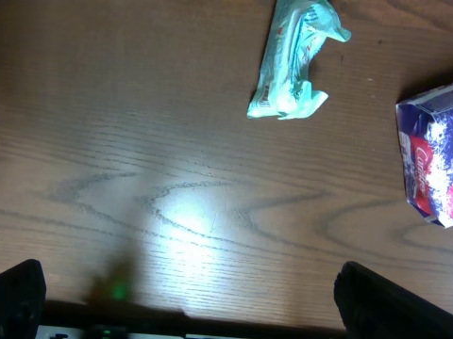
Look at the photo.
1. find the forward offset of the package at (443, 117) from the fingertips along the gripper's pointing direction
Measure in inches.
7.6 inches
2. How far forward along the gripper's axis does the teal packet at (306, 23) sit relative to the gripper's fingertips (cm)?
20.4 centimeters
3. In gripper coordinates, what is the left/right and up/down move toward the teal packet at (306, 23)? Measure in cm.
9.5 centimeters to the right / 7.1 centimeters up
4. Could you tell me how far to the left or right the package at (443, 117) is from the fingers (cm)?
22.6 centimeters to the right
